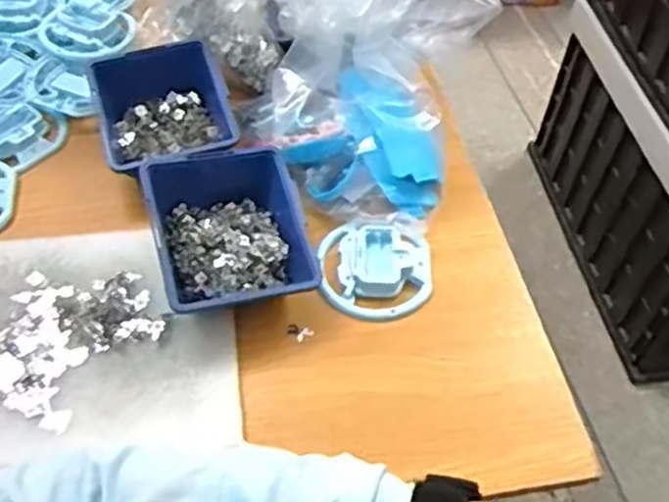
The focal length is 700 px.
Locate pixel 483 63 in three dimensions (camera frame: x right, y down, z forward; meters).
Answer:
(0.350, -0.442, 1.671)

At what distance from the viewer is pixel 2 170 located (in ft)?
2.125

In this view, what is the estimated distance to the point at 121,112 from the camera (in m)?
0.669

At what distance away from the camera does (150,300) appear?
565mm

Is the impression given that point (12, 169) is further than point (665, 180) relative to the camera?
No

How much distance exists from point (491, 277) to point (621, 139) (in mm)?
812

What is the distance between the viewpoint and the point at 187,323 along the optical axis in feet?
1.811

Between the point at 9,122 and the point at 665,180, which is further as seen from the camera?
the point at 665,180

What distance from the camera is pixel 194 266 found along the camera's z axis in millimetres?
553

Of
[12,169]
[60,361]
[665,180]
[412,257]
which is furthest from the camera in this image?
[665,180]

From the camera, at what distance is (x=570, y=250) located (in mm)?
1463

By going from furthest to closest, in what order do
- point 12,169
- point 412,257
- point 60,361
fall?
point 12,169 → point 412,257 → point 60,361

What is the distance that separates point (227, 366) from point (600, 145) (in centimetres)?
103.9

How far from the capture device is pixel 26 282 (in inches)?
22.62

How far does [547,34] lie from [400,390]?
1.632 meters

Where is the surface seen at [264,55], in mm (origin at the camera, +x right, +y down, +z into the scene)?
(-70, -197, 704)

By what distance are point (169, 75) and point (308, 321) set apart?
289 mm

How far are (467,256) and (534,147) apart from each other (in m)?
1.107

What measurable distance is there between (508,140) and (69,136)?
46.84 inches

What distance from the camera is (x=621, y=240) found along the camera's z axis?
4.314 feet

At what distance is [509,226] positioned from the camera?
1465mm

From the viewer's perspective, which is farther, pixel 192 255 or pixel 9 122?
pixel 9 122

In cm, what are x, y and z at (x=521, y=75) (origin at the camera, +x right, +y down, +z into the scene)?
(48.3, -45.2, 183.6)
